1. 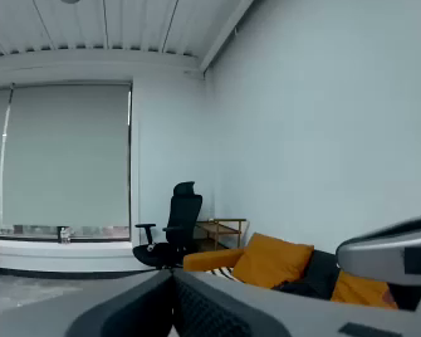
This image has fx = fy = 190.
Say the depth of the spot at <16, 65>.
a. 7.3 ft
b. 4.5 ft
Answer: b
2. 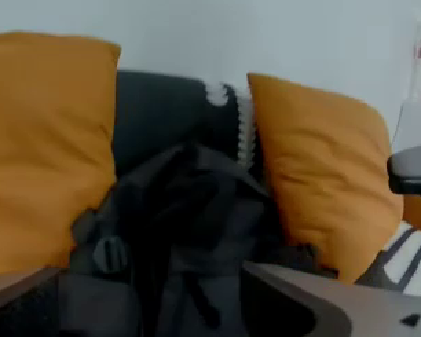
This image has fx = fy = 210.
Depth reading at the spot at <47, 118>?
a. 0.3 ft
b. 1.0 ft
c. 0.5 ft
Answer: c
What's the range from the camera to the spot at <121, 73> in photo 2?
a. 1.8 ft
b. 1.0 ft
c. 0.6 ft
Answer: b
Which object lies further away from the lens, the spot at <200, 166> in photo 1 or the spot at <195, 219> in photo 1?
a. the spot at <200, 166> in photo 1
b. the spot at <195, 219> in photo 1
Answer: a
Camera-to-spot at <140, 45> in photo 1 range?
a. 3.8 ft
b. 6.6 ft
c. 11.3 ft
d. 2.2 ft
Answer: b
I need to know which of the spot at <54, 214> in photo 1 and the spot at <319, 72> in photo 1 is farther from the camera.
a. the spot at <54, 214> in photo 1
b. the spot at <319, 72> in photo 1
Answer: a
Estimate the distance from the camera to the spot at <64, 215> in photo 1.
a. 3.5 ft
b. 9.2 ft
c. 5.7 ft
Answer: c
